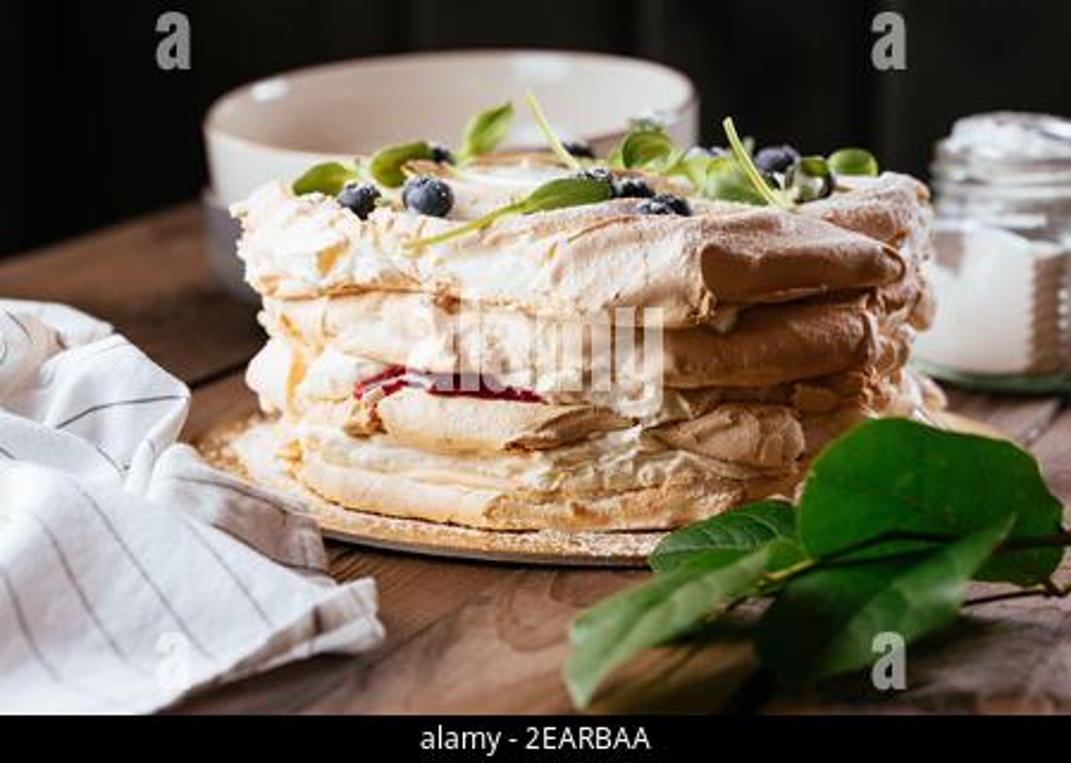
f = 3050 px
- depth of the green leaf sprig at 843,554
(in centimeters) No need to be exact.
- 81 cm or so.
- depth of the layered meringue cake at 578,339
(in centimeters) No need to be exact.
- 89 cm or so.
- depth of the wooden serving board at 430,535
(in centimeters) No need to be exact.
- 91 cm or so.
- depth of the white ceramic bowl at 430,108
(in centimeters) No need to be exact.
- 125 cm or so.
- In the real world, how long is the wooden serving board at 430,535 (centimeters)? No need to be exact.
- Approximately 24 cm.
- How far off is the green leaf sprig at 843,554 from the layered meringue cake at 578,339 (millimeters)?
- Straight line: 117 mm.
